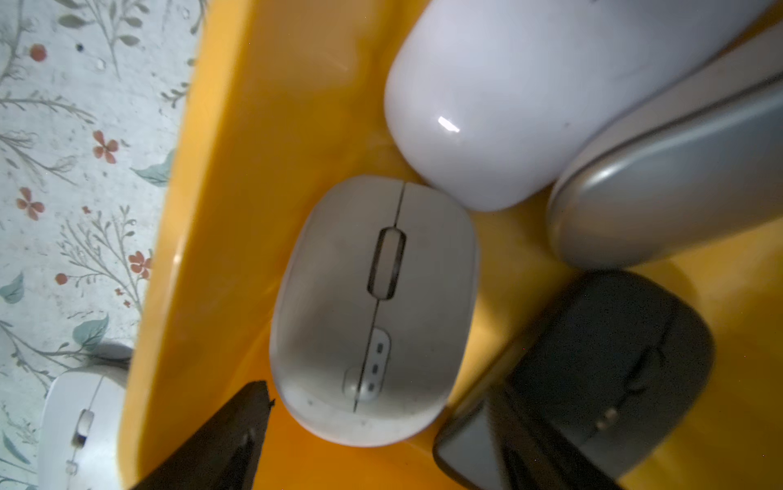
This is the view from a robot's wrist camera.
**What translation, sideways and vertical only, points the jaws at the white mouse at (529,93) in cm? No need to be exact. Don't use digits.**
right by four centimetres, up by nine centimetres

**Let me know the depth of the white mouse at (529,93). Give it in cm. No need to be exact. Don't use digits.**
seven centimetres

